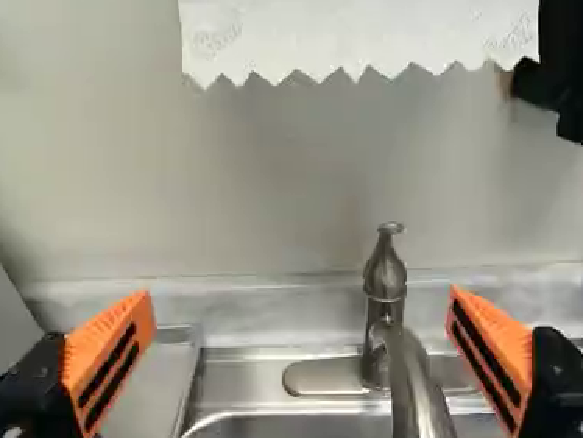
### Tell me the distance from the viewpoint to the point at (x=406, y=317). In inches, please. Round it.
22 inches

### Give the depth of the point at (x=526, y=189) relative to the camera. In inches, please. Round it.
18 inches

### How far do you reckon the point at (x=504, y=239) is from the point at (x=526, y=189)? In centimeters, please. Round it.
8 centimeters

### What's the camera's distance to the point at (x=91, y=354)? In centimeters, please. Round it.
13 centimeters

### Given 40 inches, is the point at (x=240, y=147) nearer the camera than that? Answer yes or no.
Yes

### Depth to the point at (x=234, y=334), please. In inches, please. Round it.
23 inches

